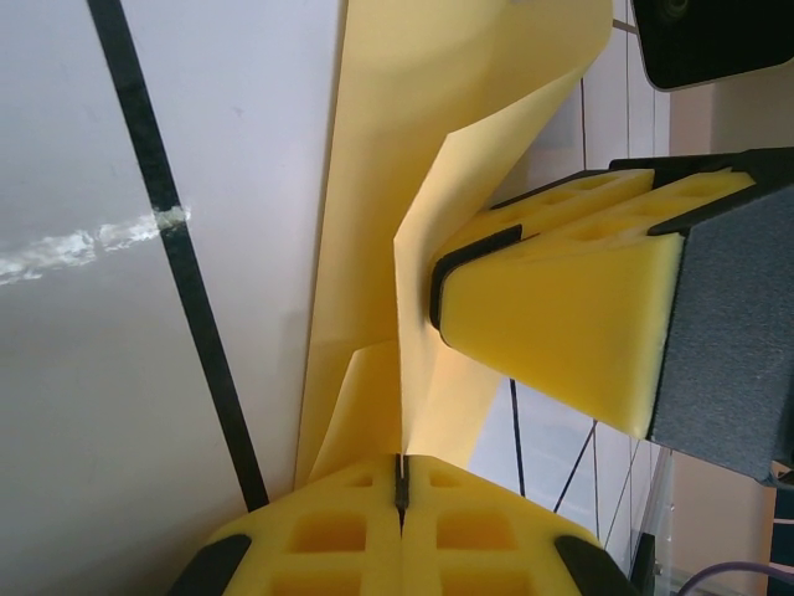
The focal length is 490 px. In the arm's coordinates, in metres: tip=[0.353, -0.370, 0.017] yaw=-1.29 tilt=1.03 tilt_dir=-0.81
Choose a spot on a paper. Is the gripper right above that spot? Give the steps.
Paper: pixel (410, 162)
Where the gripper would land: (362, 468)
Error right in the picture ≈ 0.012 m
Error up in the picture ≈ 0.063 m
Picture right, in the arm's axes = (cos(yaw), sin(yaw)) = (cos(-1.29), sin(-1.29)) = (0.277, -0.961)
Picture up, in the arm's axes = (-sin(yaw), cos(yaw)) = (0.961, 0.277)
Move = error right * picture right + error up * picture up = 0.012 * (0.277, -0.961) + 0.063 * (0.961, 0.277) = (0.064, 0.006) m
Goal = tip + move = (0.353, -0.370) + (0.064, 0.006) = (0.417, -0.364) m
Distance to move = sqrt(0.064^2 + 0.006^2) = 0.064 m
Lined up (within 0.02 m)? 0.064 >= 0.02, so no
